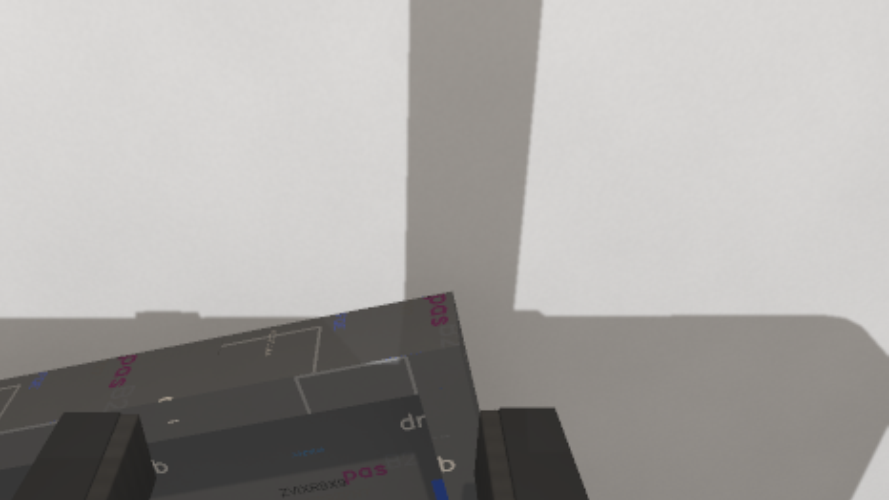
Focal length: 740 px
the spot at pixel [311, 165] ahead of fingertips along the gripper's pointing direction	27 millimeters
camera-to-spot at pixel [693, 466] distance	138 millimeters
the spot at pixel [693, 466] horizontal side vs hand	right
